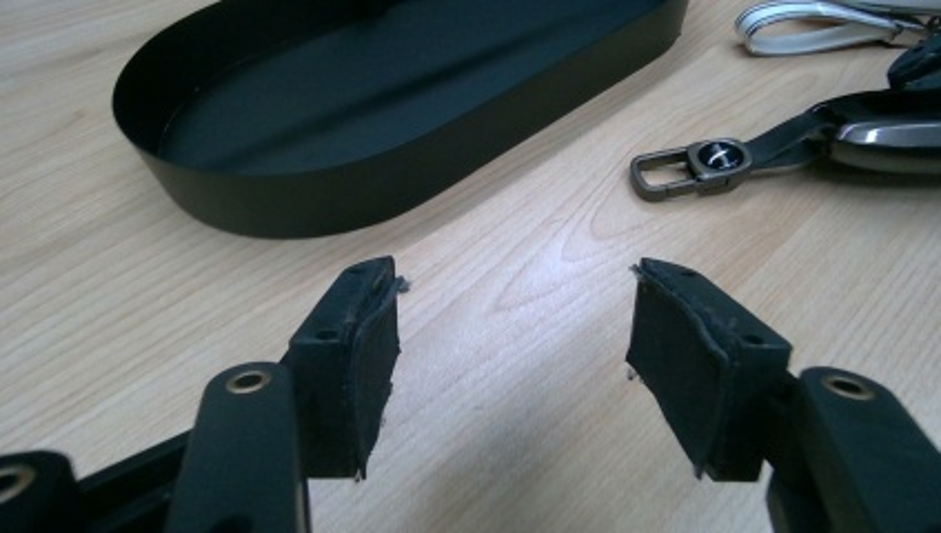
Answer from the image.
<question>How long is the clip @ <713, 161> in reality?</question>
<answer>4 cm</answer>
